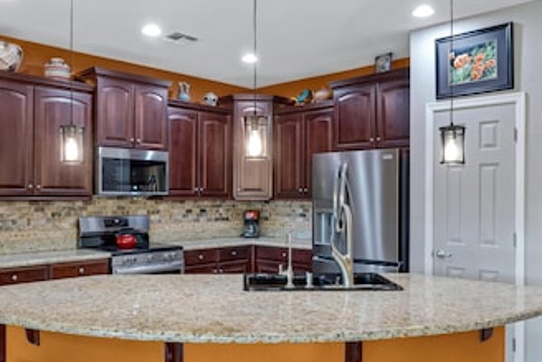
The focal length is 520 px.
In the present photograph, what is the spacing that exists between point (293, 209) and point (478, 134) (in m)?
2.61

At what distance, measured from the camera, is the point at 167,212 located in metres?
5.53

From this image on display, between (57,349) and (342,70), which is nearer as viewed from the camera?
(57,349)

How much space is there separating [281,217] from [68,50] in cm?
290

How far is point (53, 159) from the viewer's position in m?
4.29

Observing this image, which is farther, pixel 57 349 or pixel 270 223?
pixel 270 223

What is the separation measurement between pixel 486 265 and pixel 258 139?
205cm

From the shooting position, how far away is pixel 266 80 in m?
6.19

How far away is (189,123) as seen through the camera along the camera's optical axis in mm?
5355

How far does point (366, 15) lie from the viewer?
3.92 meters

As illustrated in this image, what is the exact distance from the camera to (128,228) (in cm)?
506

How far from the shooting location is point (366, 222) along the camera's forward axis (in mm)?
4369

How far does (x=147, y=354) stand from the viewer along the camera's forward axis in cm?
210

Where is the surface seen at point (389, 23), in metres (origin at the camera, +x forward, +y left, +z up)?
(4.09, -0.92, 1.22)

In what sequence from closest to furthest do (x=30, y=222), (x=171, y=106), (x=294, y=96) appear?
(x=30, y=222), (x=171, y=106), (x=294, y=96)

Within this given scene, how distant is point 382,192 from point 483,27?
1.45 m

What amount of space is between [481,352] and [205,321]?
4.55ft

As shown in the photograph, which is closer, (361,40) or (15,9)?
(15,9)

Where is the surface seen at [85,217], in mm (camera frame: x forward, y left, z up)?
(4785, 1738, -344)

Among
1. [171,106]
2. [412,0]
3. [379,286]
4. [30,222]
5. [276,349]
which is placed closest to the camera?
[276,349]

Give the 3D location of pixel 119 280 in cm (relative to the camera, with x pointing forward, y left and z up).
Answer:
(272, 81, -53)

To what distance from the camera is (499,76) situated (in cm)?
371

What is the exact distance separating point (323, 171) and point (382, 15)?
4.92ft
